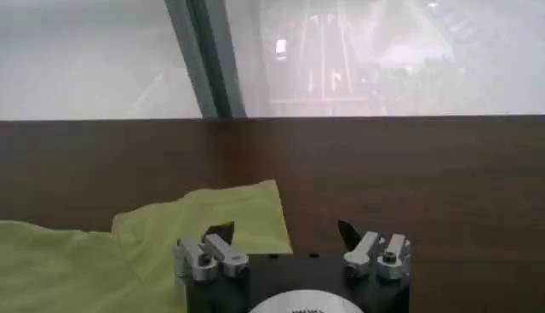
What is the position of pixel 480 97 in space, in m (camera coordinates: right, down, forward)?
(0.387, -0.119, 0.515)

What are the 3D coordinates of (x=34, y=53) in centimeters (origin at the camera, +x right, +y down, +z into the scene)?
(-46.6, -20.8, 53.2)

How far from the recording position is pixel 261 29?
1.584ft

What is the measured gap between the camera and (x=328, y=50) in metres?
0.495

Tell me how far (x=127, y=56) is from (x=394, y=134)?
0.503 m

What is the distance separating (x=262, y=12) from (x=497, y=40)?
39.8 centimetres

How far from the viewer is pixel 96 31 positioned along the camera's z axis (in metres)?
0.502

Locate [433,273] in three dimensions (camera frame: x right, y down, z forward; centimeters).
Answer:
(13.9, 9.9, 24.0)

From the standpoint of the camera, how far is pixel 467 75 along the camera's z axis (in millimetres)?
498

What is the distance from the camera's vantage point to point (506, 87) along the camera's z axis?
500 mm

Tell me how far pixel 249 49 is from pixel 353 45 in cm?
18.7

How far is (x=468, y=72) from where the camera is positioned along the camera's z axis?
1.627 ft

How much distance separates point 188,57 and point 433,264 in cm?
48.9

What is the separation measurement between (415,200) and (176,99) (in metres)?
0.481

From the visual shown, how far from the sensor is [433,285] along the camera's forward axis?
233 mm

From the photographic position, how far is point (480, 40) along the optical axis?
0.464 metres

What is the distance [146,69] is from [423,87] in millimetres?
536

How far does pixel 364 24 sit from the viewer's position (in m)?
0.464
